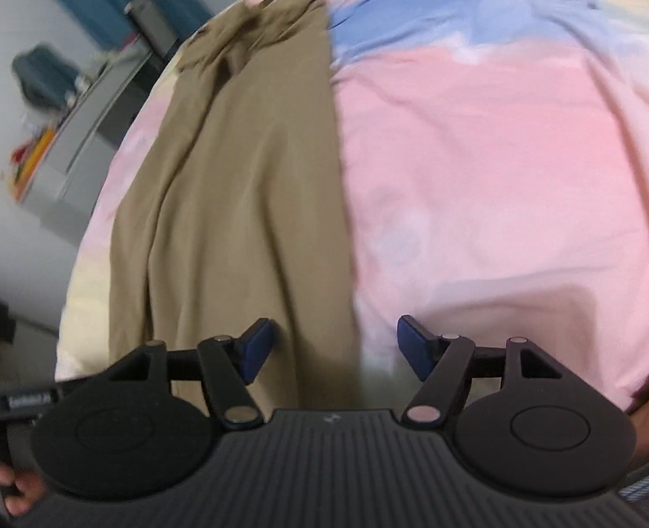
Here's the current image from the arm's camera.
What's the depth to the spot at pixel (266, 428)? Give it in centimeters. 5.5
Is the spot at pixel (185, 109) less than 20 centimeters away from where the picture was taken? No.
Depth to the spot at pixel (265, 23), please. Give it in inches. 12.1
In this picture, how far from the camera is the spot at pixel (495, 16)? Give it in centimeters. 19.1
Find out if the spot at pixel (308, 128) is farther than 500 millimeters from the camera No.
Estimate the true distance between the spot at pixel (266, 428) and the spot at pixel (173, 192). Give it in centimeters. 26.1
